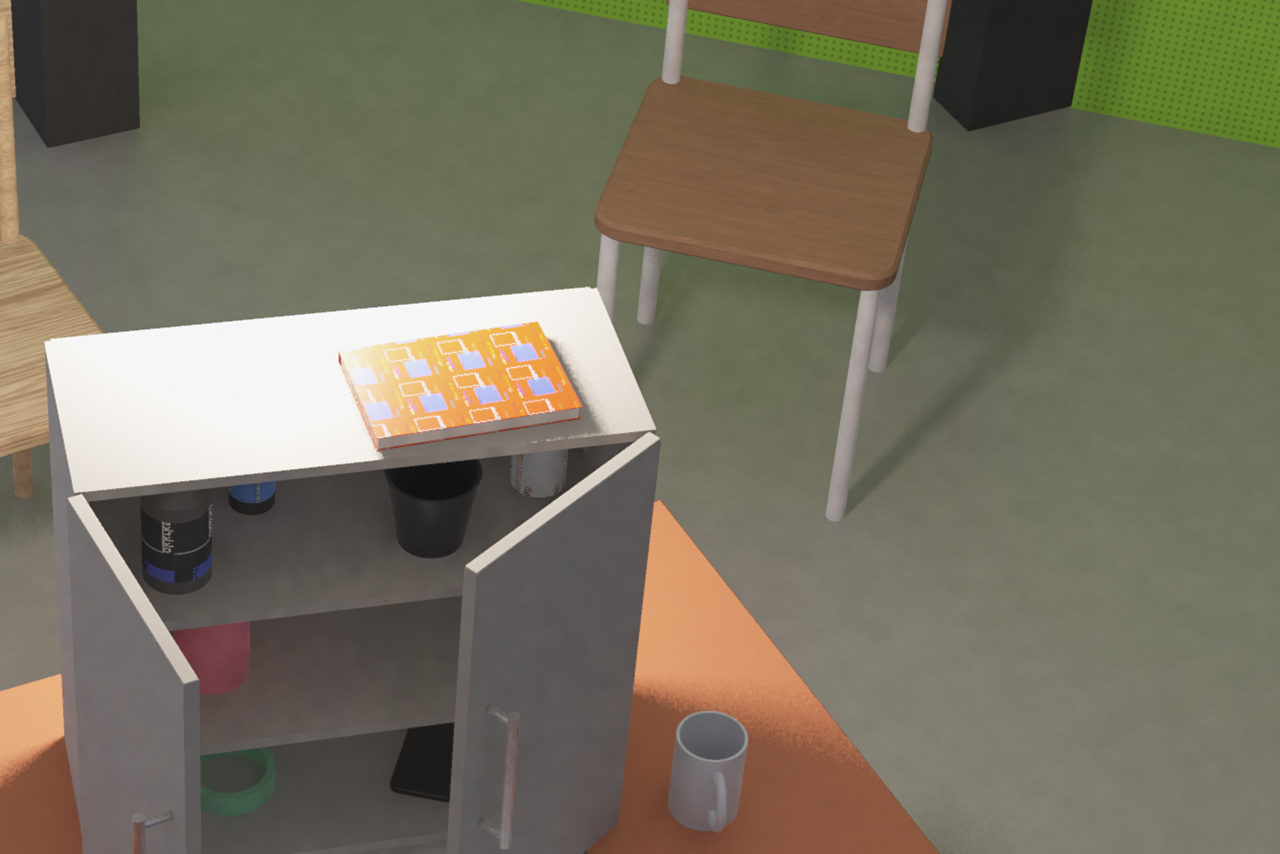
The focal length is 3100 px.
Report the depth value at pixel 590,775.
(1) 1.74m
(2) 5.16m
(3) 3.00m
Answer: (3)
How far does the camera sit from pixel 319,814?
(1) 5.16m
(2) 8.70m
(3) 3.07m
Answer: (3)
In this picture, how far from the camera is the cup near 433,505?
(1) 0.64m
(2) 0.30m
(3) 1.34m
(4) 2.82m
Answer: (4)
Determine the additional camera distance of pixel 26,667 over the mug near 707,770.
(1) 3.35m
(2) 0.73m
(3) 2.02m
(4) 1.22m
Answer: (4)
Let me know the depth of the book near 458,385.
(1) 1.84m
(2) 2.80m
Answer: (2)
